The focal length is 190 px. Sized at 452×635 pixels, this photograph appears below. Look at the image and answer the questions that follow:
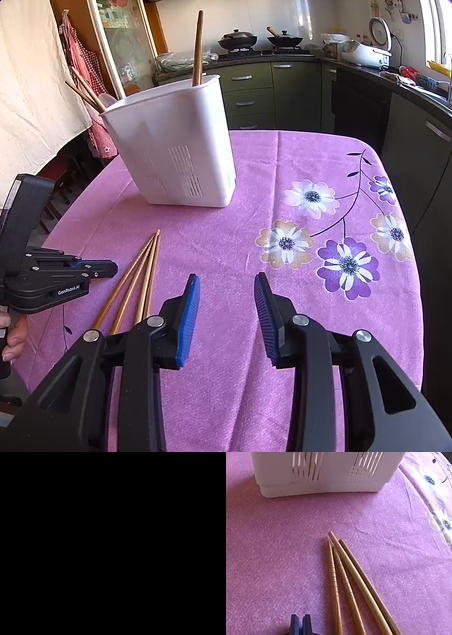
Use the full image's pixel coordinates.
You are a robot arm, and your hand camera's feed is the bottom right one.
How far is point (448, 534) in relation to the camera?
0.688 feet

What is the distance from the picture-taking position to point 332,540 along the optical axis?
0.516ft

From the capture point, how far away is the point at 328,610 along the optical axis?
0.426 ft

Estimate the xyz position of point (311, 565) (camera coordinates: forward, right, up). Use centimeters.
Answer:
(14.5, -2.1, -1.6)

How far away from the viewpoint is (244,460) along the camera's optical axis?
0.640ft

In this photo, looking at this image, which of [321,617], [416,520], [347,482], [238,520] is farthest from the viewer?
[416,520]

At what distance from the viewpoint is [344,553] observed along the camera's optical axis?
0.152 meters

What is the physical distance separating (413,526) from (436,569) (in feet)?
0.164

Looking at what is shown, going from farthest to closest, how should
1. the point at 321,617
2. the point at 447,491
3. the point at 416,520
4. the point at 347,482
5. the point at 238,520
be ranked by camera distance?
1. the point at 447,491
2. the point at 416,520
3. the point at 347,482
4. the point at 238,520
5. the point at 321,617

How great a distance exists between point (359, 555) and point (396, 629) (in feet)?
0.218

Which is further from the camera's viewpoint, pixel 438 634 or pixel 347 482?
pixel 347 482

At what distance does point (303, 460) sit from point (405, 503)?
4.97 inches

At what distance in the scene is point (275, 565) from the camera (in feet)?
0.452

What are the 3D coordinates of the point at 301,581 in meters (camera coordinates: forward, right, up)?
(0.136, -0.027, -0.028)

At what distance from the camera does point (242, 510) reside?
0.515 ft

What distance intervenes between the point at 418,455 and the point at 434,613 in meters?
0.275

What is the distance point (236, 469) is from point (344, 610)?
187 mm

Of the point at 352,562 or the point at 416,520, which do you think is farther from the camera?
the point at 416,520

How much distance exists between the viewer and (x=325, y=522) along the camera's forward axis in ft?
0.554

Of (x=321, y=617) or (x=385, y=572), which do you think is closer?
(x=321, y=617)

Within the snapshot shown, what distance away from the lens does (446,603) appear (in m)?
0.160

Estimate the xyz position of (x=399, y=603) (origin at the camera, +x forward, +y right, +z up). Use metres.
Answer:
(0.147, 0.051, -0.046)

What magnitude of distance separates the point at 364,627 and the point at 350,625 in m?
0.010
